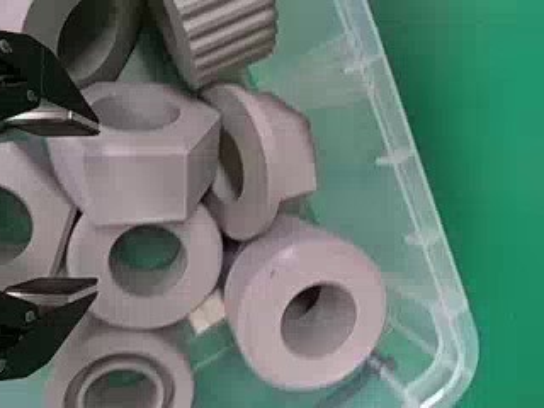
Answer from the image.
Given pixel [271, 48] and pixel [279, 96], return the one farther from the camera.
pixel [279, 96]
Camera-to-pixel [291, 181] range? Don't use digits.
twenty-two centimetres
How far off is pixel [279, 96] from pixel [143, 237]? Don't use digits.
fifteen centimetres
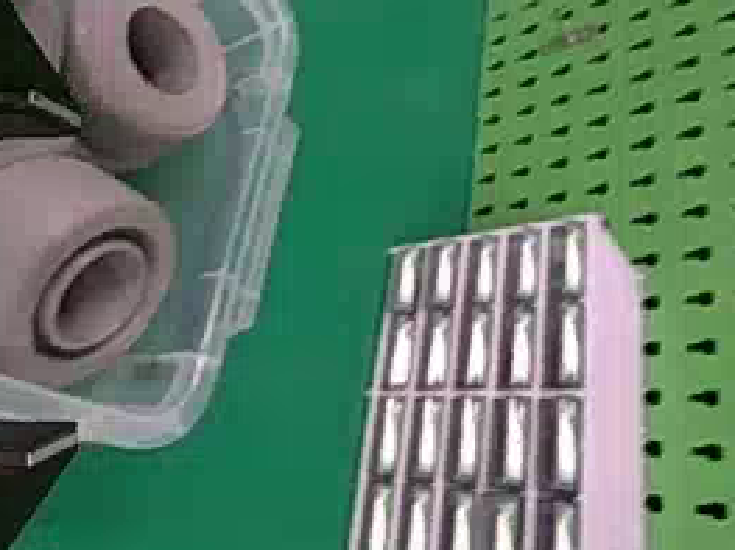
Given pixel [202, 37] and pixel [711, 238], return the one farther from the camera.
pixel [711, 238]
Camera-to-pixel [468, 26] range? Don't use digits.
ninety centimetres
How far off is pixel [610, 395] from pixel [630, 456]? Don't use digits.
seven centimetres
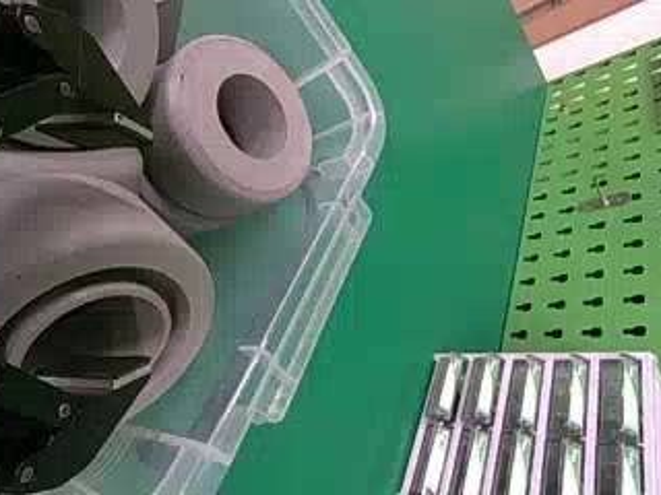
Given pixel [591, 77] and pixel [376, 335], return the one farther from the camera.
pixel [591, 77]
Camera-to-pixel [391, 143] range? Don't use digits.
fifty-four centimetres
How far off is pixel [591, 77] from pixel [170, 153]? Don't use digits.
one hundred four centimetres
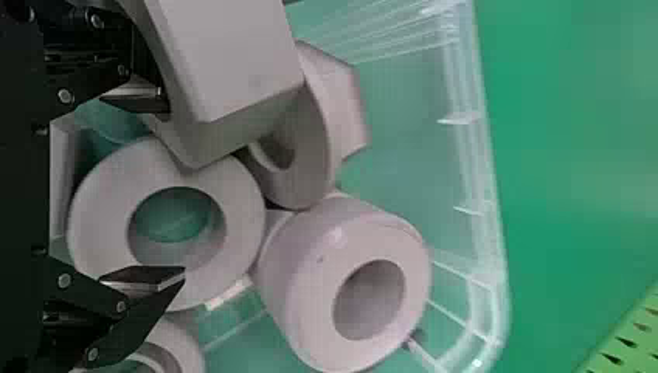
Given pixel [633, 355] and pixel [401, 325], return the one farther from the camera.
pixel [633, 355]
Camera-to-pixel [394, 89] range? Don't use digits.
seventeen centimetres
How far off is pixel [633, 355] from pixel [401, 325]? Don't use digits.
sixty-six centimetres
